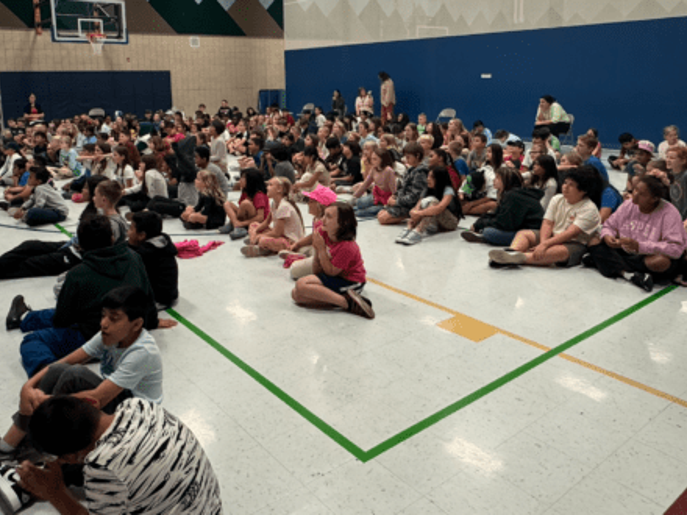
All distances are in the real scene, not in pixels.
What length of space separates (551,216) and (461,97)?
45.7 feet

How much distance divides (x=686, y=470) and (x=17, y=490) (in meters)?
3.43

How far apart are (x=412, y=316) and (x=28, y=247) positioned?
4170 mm

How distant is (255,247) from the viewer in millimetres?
7038

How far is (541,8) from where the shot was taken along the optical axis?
17.3 meters

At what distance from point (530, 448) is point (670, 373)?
5.17 ft

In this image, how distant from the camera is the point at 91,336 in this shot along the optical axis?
13.2ft

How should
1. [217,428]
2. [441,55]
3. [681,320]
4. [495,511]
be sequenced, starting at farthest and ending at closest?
[441,55], [681,320], [217,428], [495,511]

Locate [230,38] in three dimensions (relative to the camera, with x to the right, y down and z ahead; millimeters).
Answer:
(-4974, -9619, 26114)

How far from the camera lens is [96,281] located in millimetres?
3898

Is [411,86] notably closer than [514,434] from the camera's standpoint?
No

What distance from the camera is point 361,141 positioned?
13.9 metres

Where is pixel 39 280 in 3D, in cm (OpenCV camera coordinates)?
(-321, 24, 617)

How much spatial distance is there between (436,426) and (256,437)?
1.07 m

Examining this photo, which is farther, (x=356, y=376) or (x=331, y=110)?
(x=331, y=110)

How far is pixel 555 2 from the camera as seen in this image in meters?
17.0

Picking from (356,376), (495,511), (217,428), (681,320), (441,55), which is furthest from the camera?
(441,55)

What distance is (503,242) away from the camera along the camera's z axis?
24.8ft

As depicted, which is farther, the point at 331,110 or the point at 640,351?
the point at 331,110

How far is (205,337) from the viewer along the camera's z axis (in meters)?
4.84

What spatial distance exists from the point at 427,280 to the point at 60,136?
1062 centimetres

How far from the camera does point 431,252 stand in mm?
7430

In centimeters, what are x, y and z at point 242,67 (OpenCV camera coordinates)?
(-454, -853, 2681)
